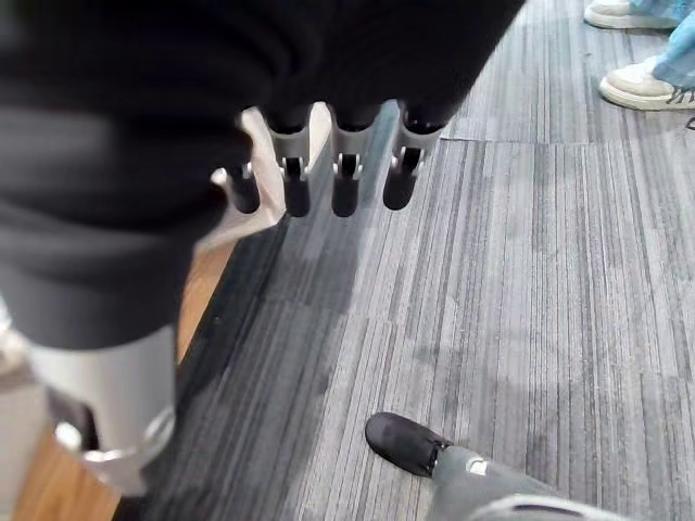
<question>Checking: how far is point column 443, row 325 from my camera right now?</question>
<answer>60.2 cm</answer>
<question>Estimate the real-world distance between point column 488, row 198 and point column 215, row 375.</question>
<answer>64.7 cm</answer>
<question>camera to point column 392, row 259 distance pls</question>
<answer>68.4 cm</answer>
